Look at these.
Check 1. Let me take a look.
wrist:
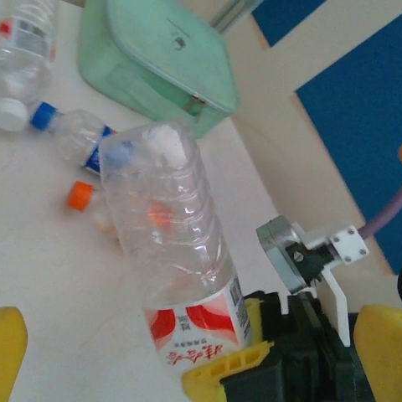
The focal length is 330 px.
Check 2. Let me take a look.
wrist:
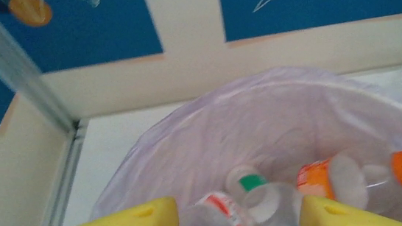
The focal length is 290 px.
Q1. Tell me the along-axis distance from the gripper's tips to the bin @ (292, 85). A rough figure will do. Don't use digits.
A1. Seventeen centimetres.

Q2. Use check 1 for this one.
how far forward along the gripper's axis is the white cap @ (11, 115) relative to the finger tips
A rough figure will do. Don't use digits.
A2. Twenty-six centimetres.

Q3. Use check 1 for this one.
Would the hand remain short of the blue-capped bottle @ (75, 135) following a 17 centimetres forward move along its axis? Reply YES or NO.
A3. YES.

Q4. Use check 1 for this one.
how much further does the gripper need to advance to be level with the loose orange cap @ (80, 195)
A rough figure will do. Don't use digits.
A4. Twenty-four centimetres.

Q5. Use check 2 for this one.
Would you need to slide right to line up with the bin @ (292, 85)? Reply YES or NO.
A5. YES.

